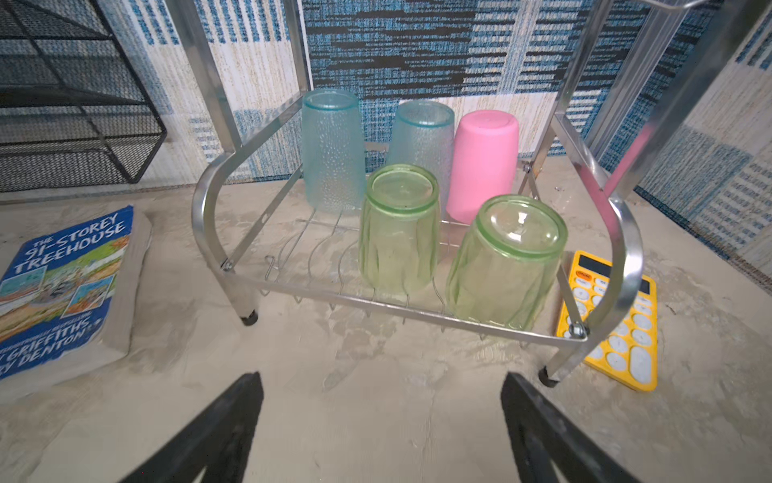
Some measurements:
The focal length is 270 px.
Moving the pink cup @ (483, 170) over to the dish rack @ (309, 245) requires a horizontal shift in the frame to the left.
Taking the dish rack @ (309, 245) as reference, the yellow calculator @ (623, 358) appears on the right side in the photo.
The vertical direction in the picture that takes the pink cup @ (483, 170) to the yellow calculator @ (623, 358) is down.
